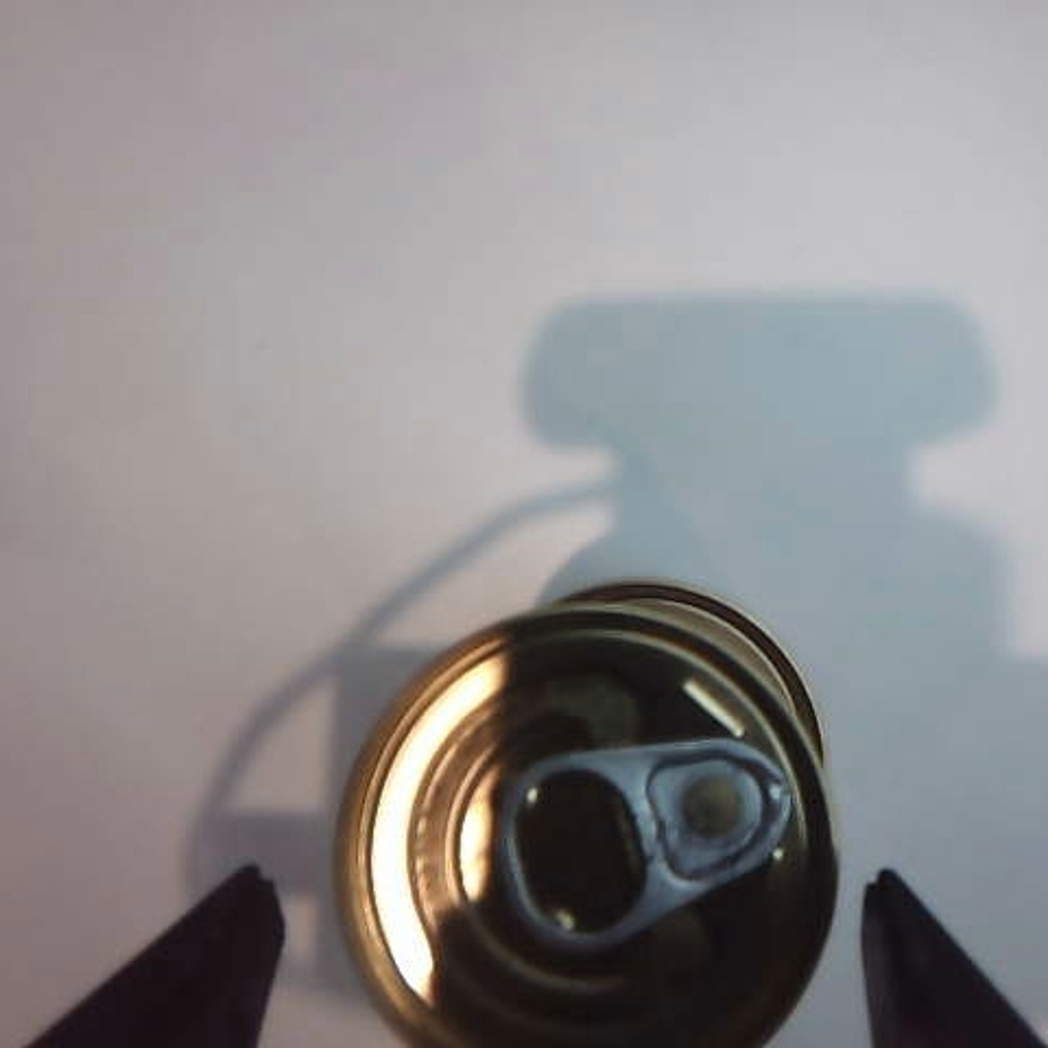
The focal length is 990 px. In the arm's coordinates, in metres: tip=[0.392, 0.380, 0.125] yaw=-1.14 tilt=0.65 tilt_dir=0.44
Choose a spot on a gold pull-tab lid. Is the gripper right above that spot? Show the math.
Gold pull-tab lid: at (594, 839)
Where the gripper would land: (588, 877)
Offset right in the picture ~ 0.001 m
Offset up in the picture ~ 0.004 m
Picture right, in the arm's axes = (cos(yaw), sin(yaw)) = (cos(-1.14), sin(-1.14)) = (0.418, -0.909)
Picture up, in the arm's axes = (-sin(yaw), cos(yaw)) = (0.909, 0.418)
Move = offset right * picture right + offset up * picture up = 0.001 * (0.418, -0.909) + 0.004 * (0.909, 0.418) = (0.004, 0.001) m
Target = tip + move = (0.392, 0.380) + (0.004, 0.001) = (0.396, 0.381) m
Length of the move = sqrt(0.004**2 + 0.001**2) = 0.004 m
Lined up (within 0.02 m)? 0.004 < 0.02, so yes
